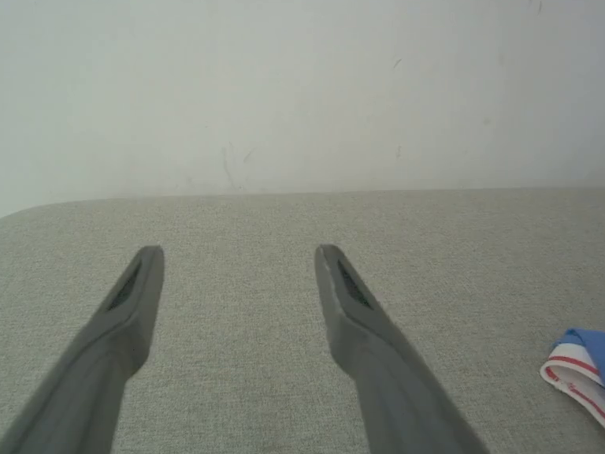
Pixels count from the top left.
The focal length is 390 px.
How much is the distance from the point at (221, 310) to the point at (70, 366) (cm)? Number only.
22.2

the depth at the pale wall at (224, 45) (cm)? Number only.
48.0

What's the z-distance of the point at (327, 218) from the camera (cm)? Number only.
39.5

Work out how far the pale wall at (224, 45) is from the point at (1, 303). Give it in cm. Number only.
38.3

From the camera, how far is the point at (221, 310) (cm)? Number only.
28.2

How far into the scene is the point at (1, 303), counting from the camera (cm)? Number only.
28.5

